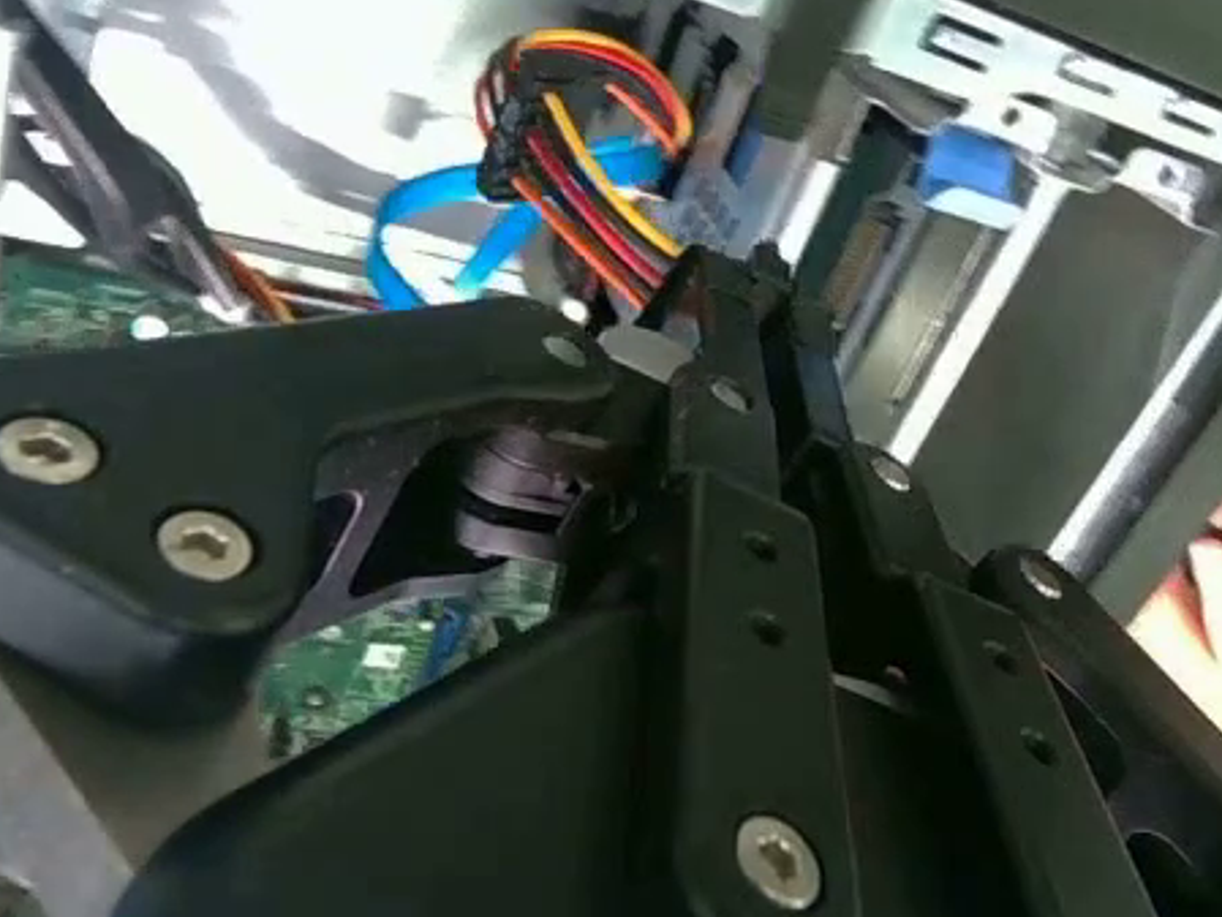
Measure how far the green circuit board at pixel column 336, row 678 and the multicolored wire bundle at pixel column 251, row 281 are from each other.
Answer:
about 196 millimetres
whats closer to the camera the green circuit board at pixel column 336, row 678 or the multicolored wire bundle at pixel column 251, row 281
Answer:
the multicolored wire bundle
